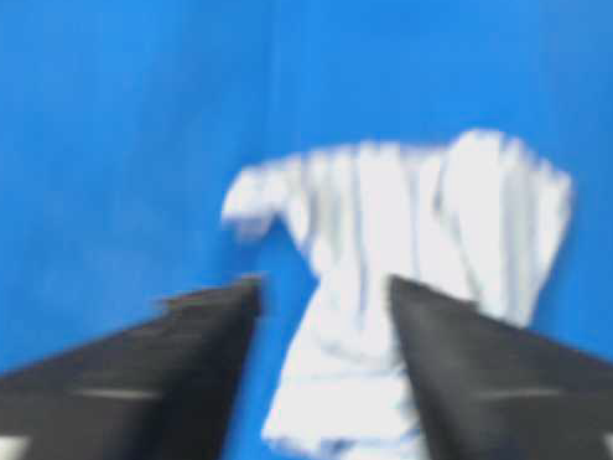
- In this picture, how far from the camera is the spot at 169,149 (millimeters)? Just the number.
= 460
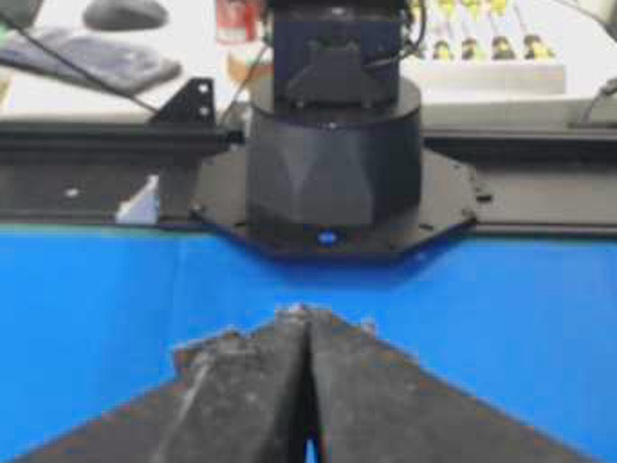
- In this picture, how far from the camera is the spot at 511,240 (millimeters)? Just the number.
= 796
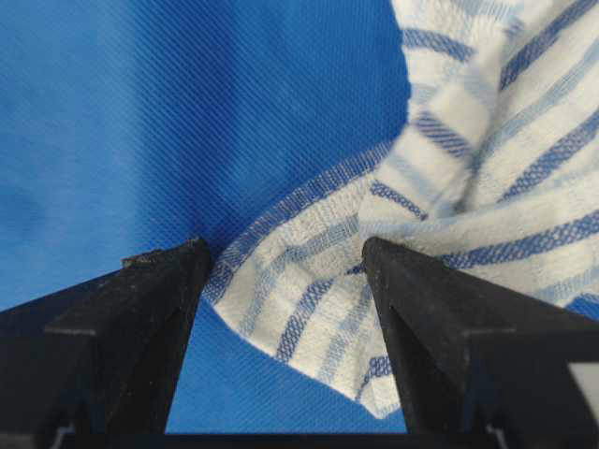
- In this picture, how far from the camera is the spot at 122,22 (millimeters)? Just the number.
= 168
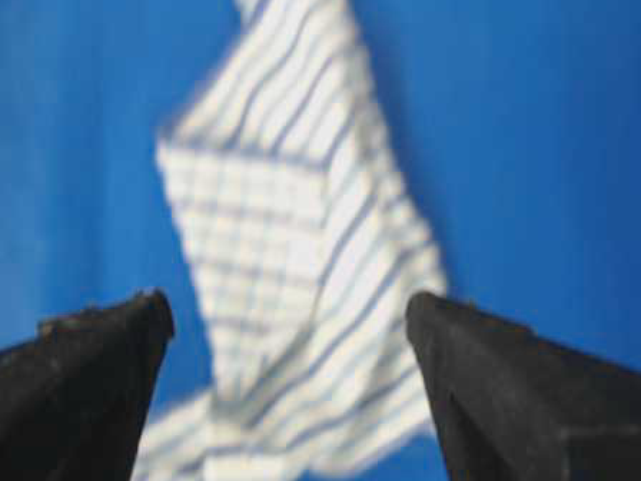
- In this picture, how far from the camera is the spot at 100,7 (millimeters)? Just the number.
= 457
